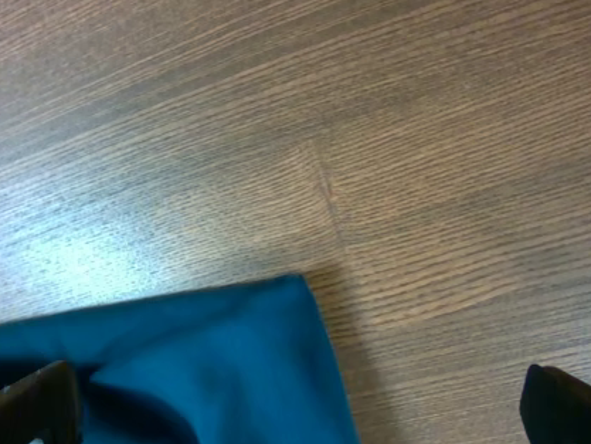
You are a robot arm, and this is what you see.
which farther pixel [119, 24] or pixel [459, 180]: pixel [119, 24]
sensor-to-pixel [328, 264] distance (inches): 9.1
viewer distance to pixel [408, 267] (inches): 8.7
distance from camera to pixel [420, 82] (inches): 8.5
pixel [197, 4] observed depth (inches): 9.4
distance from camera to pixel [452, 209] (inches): 8.5
